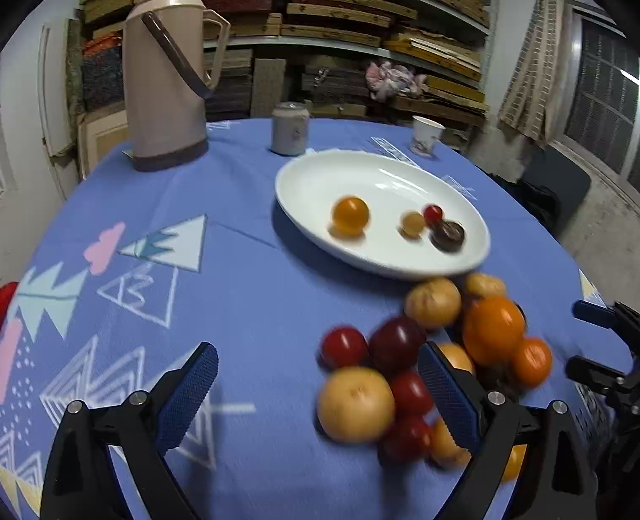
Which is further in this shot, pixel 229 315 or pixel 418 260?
pixel 418 260

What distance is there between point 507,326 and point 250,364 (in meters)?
0.171

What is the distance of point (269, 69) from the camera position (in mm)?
1073

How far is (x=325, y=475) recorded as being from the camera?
11.1cm

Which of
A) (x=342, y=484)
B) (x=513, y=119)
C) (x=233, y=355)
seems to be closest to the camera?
(x=342, y=484)

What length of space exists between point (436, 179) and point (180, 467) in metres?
0.437

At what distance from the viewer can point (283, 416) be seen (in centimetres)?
13.7

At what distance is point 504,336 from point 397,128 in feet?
2.385

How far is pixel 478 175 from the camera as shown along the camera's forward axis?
504 mm

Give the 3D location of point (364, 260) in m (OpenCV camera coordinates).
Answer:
(0.034, 0.000, 0.195)

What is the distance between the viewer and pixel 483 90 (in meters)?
1.253

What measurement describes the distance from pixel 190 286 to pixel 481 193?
51.3 cm

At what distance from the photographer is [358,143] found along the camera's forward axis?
0.520 metres

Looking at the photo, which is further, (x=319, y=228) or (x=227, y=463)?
(x=319, y=228)

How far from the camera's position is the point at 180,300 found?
0.622 feet

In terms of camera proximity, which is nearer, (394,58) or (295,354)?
(295,354)

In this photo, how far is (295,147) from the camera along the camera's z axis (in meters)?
0.417

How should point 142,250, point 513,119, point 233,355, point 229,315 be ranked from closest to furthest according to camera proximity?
point 233,355 → point 229,315 → point 142,250 → point 513,119

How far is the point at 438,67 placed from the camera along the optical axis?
1.128 metres

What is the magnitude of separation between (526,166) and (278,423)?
179.3 centimetres

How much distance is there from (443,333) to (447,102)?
63.31 inches

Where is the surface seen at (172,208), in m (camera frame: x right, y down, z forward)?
(-0.185, -0.066, 0.283)

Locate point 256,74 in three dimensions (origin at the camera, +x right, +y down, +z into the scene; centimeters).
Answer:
(-32.9, -97.8, 107.5)
